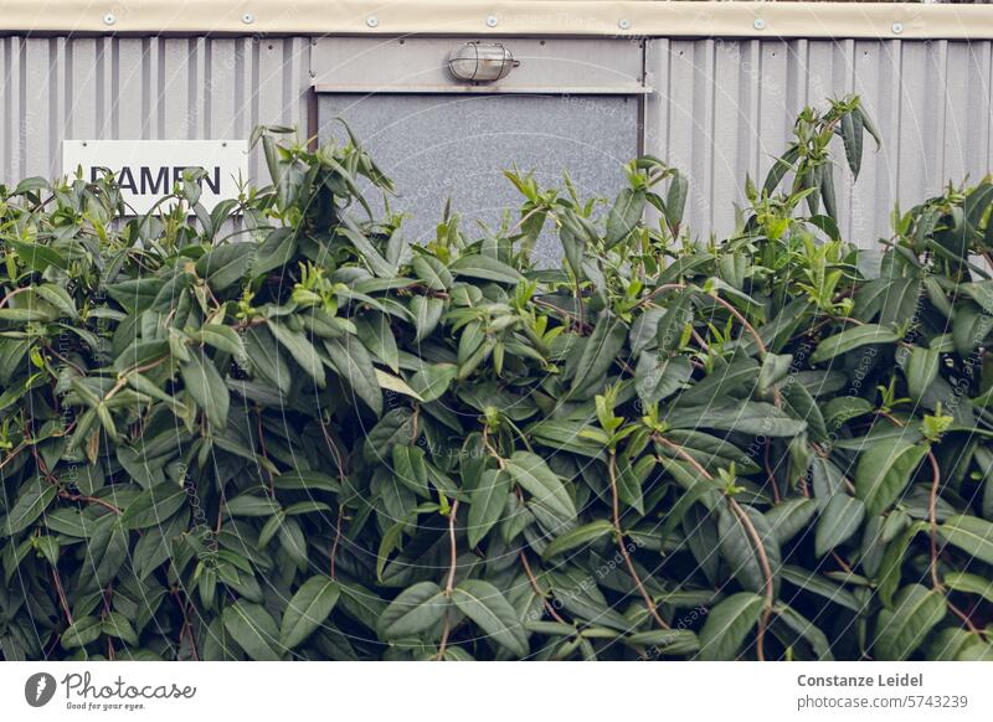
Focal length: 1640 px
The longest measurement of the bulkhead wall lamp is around 0.21 m.
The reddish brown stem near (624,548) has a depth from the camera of 2.94 m.
